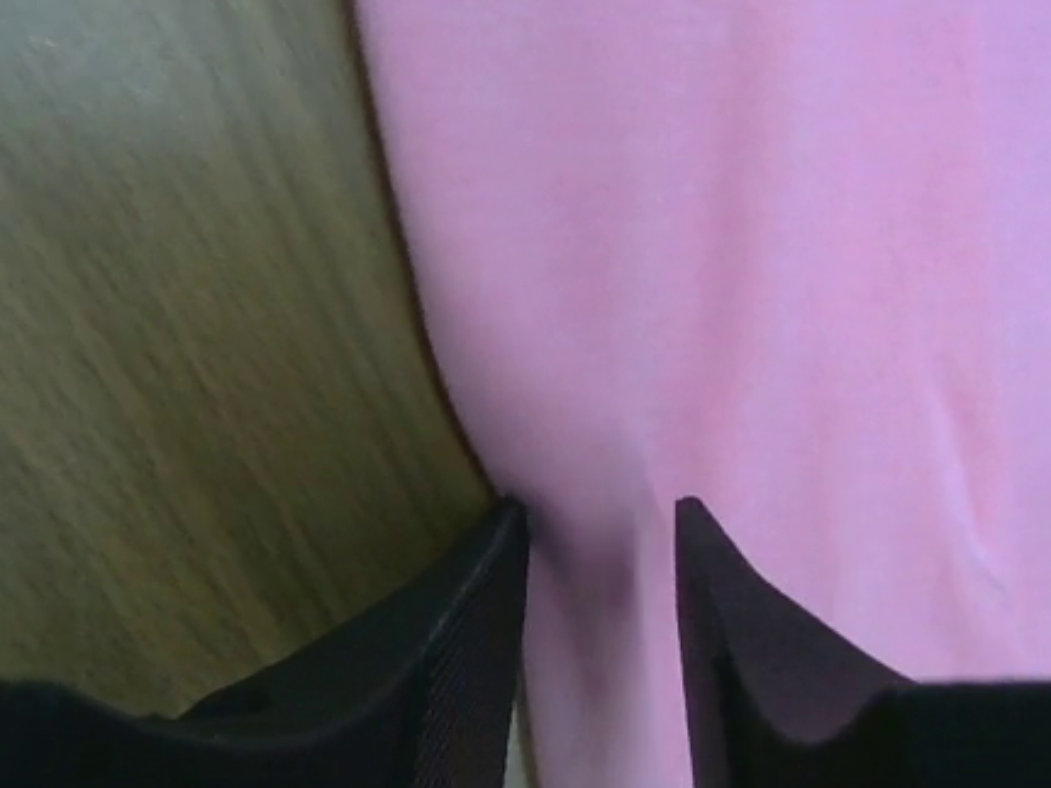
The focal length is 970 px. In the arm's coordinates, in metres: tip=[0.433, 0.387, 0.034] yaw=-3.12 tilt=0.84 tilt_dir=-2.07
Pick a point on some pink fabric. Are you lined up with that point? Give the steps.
Pink fabric: at (876, 167)
Spot straight below the gripper: (595, 519)
Error right in the image ≈ 0.056 m
Error up in the image ≈ 0.054 m
Image right, in the arm's axes = (cos(yaw), sin(yaw)) = (cos(-3.12), sin(-3.12)) = (-1.000, -0.022)
Image up, in the arm's axes = (-sin(yaw), cos(yaw)) = (0.022, -1.000)
Move = error right · image right + error up · image up = 0.056 · (-1.000, -0.022) + 0.054 · (0.022, -1.000) = (-0.055, -0.055) m
Goal = tip + move = (0.433, 0.387) + (-0.055, -0.055) = (0.378, 0.332) m
Length of the move = √((-0.055)² + (-0.055)²) = 0.078 m
Lined up (within 0.02 m)? 0.078 ≥ 0.02, so no
